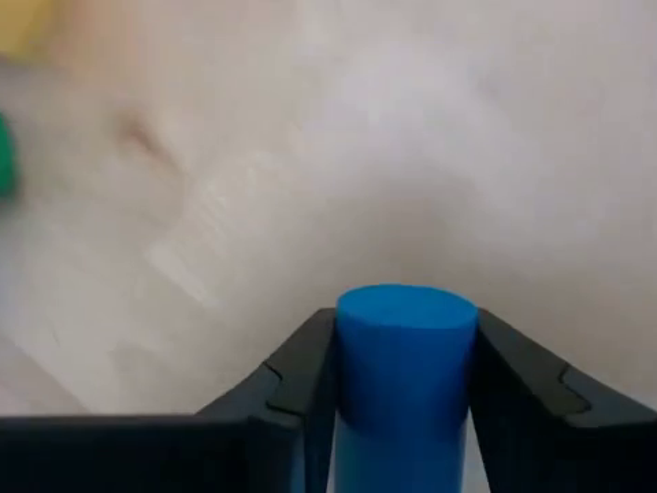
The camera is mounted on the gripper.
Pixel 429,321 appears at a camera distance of 8.4 centimetres.
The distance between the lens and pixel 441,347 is 8.2 centimetres.
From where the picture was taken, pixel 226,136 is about 12.4 centimetres away.
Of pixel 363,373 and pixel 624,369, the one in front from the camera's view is pixel 363,373.
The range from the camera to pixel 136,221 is 13.0 centimetres.
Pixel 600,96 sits 10.6 centimetres from the camera.
